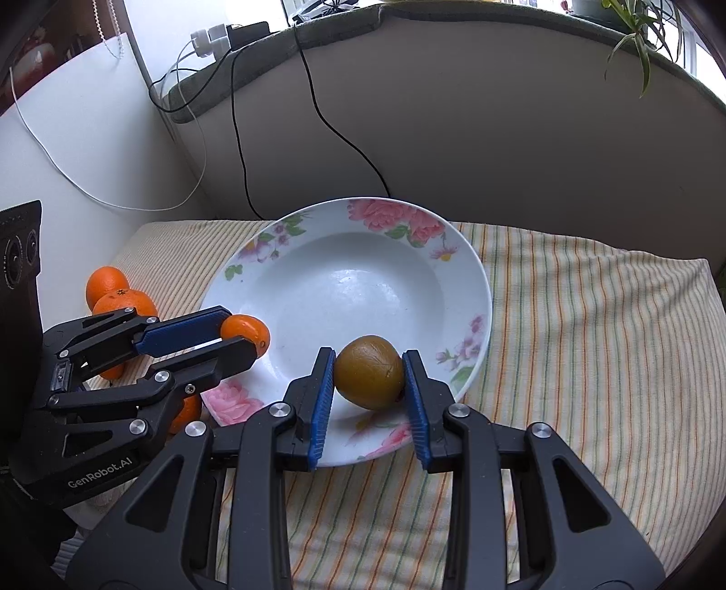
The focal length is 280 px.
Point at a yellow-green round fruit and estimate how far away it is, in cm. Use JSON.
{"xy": [369, 367], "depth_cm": 10.5}
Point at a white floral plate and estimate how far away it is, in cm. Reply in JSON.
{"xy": [334, 273], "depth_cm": 19.4}
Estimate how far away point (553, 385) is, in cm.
12.0
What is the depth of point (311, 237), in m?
0.202
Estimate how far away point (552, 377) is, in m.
0.123
